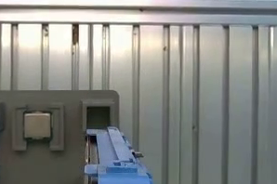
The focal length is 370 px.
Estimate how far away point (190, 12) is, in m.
0.49
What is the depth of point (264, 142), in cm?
49.0
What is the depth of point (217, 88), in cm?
48.9
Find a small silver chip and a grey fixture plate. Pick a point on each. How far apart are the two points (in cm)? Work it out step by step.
Small silver chip: pixel (39, 125), depth ≈ 46.3 cm
Grey fixture plate: pixel (11, 174), depth ≈ 47.4 cm
Offset in the image plane ≈ 7.5 cm
Depth offset = 47.4 − 46.3 = 1.1 cm
Straight-line distance = √(offset in the image plane² + depth offset²) = √(7.5² + 1.1²) = 7.6 cm
